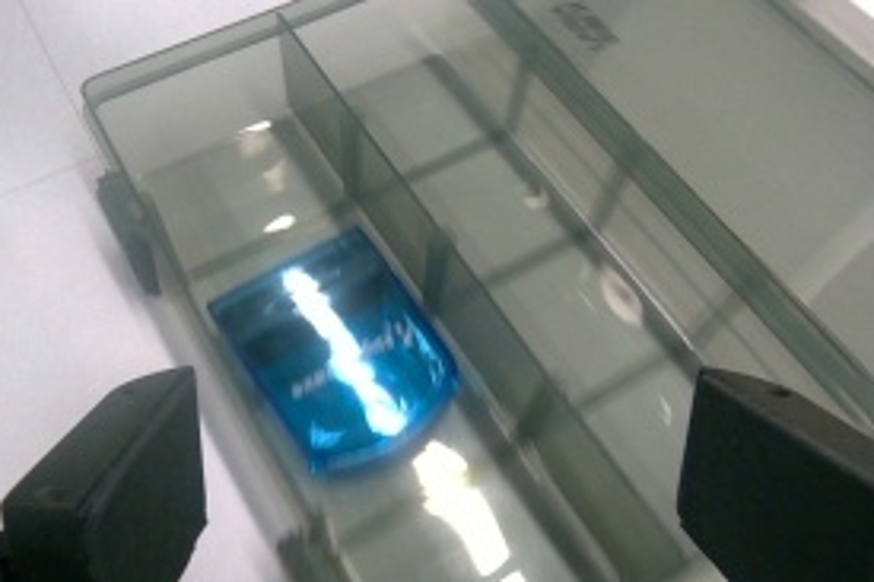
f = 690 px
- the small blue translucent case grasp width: 5.1 cm.
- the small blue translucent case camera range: 19.8 cm.
